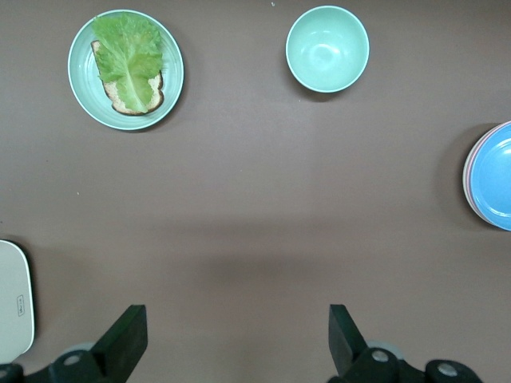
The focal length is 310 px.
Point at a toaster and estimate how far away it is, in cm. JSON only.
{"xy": [14, 298], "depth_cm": 55.3}
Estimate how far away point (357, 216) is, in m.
0.577
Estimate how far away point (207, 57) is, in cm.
54.5
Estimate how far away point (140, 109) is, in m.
0.504
